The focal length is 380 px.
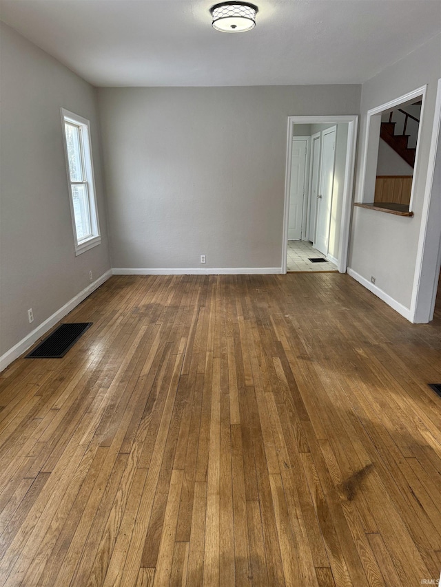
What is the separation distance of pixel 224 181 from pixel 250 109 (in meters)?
1.03

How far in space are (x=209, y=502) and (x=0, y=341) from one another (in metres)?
2.18

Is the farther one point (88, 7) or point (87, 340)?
point (87, 340)

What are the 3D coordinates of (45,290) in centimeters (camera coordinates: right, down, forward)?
(-173, -3, 380)

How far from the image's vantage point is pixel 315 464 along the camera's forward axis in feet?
6.61

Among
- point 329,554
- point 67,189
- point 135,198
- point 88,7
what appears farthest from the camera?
point 135,198

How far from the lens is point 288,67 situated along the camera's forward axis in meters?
4.31

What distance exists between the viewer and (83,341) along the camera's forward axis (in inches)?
141

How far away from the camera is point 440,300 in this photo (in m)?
4.70

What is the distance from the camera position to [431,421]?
2363 millimetres

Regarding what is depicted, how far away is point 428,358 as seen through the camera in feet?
10.4

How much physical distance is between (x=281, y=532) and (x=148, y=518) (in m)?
0.58

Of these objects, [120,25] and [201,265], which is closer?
[120,25]

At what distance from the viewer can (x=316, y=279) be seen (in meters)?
5.67

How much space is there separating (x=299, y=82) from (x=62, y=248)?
3.71 meters

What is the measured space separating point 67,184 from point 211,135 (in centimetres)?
221

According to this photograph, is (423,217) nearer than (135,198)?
Yes

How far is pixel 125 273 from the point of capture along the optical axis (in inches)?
237

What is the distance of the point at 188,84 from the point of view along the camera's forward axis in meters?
5.14

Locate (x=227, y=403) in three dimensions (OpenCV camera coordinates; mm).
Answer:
(49, 739, 2568)

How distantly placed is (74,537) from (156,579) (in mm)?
417

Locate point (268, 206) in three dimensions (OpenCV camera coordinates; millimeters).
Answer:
(712, -1291, 5695)

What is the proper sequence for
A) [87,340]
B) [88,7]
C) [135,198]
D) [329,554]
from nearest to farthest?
[329,554] → [88,7] → [87,340] → [135,198]
